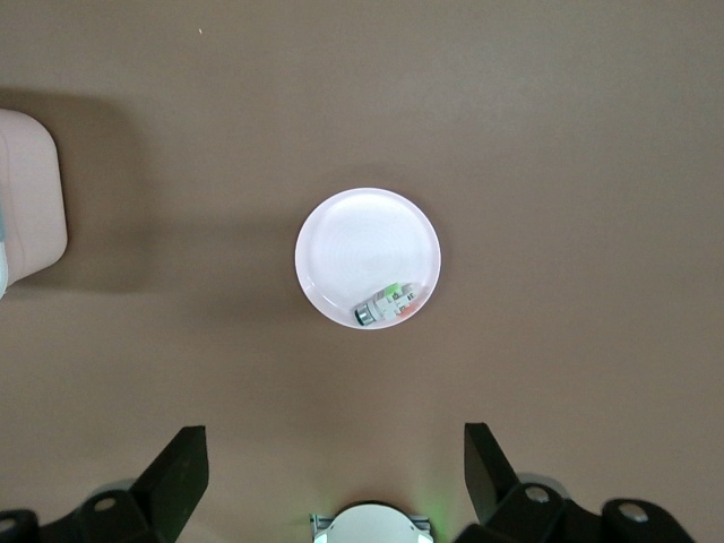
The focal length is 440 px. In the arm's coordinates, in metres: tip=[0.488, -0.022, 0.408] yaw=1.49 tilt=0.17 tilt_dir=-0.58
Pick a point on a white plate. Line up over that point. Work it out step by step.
White plate: pixel (368, 240)
Going straight down, the gripper lands at: (379, 235)
Gap right in the image ≈ -0.015 m
Gap up in the image ≈ -0.006 m
Image right, in the arm's axes = (cos(yaw), sin(yaw)) = (cos(1.49), sin(1.49)) = (0.081, 0.997)
Image up, in the arm's axes = (-sin(yaw), cos(yaw)) = (-0.997, 0.081)
Move = gap right · image right + gap up · image up = -0.015 · (0.081, 0.997) + (-0.006) · (-0.997, 0.081) = (0.005, -0.015) m
Target = tip + move = (0.488, -0.022) + (0.005, -0.015) = (0.493, -0.037) m
Length of the move = √(0.005² + (-0.015)²) = 0.016 m
Lined up before moving (within 0.02 m)? 0.016 < 0.02, so yes
